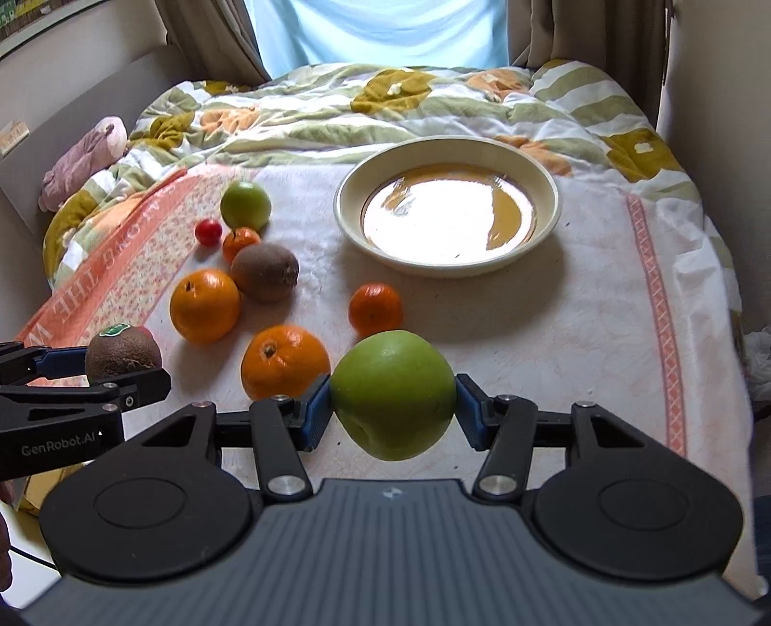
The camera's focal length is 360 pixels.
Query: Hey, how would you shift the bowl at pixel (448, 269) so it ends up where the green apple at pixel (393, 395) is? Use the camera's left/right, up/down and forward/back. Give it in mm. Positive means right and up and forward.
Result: (-38, -50, -126)
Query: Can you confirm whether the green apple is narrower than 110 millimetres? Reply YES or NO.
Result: YES.
